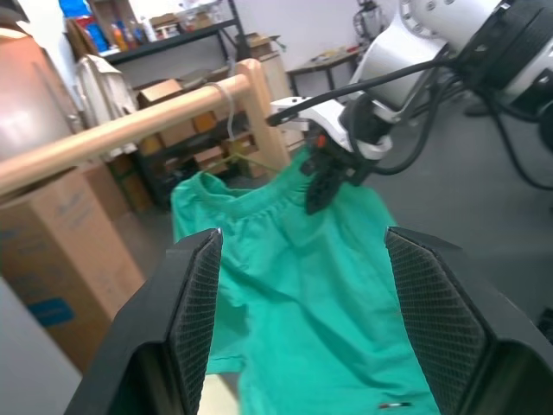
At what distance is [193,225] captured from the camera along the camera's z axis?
371mm

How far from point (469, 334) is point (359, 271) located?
28.2cm

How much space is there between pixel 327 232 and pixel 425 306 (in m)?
0.271

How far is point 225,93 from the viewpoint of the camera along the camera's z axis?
0.444m

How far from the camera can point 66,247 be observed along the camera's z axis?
1035 millimetres

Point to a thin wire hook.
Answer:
(231, 119)

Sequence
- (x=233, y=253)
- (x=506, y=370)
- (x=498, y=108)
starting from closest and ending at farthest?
(x=506, y=370)
(x=498, y=108)
(x=233, y=253)

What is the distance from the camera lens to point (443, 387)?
0.073 metres

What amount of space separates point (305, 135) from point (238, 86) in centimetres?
18.1

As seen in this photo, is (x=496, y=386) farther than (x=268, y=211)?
No

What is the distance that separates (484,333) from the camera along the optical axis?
2.39 inches

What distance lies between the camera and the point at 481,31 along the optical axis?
9.76 inches

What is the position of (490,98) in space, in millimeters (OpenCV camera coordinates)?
(180, -93, 283)

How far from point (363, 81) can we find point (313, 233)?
15.8cm

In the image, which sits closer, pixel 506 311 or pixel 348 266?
pixel 506 311

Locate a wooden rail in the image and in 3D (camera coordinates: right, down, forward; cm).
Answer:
[130,130], at (-17.3, -9.4, 40.2)

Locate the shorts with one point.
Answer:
[302,277]

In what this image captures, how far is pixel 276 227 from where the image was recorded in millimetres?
375

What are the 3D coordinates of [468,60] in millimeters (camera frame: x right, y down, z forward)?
(151, -116, 264)

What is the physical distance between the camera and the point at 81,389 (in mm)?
55
